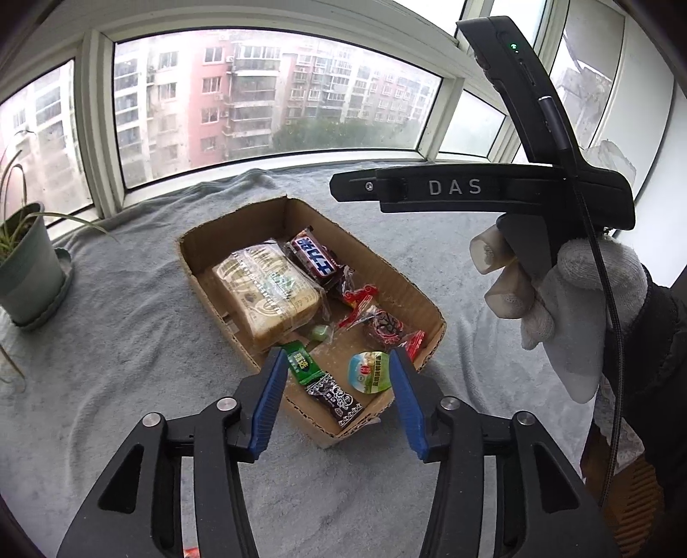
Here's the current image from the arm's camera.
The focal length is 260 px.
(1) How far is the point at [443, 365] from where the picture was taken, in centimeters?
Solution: Roughly 27.8 centimeters from the viewpoint.
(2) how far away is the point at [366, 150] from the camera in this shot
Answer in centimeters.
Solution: The depth is 66.3 centimeters.
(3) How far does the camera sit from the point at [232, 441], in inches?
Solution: Roughly 2.4 inches.
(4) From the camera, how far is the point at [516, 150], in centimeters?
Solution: Close to 104.0 centimeters.
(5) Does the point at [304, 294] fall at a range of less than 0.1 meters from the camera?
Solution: No
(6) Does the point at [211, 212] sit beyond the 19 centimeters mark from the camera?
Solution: Yes
